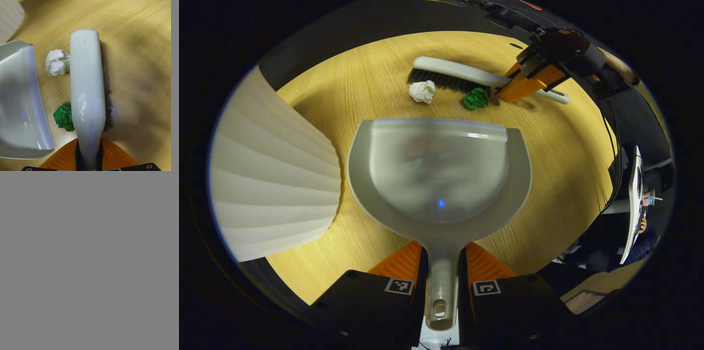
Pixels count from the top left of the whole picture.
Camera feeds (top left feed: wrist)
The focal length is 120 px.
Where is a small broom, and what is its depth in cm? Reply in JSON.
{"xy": [87, 79], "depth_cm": 10.6}
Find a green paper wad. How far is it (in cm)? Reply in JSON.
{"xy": [63, 117], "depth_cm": 14.9}
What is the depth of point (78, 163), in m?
0.086
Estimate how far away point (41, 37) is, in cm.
18.5
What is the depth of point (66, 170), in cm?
7.2
